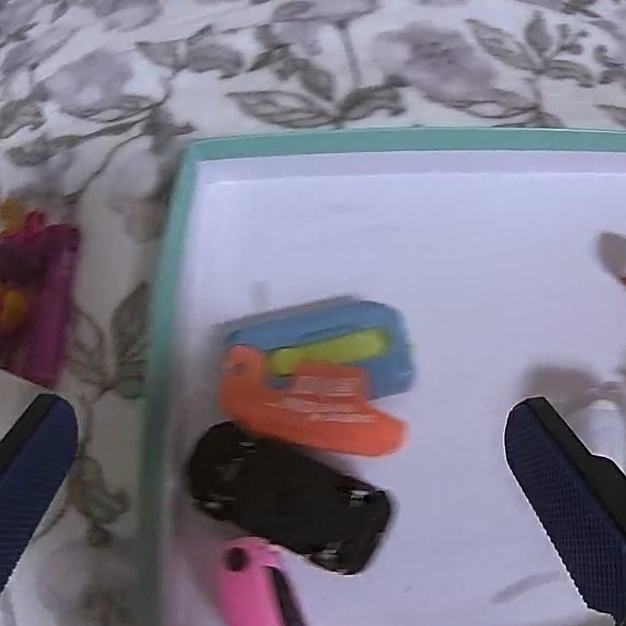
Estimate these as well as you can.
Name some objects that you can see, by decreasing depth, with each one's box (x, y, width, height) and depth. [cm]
- blue plastic case: [224, 300, 189, 99]; 18.1 cm
- orange plastic toy: [220, 345, 187, 112]; 17.5 cm
- black toy car: [187, 422, 205, 152]; 15.9 cm

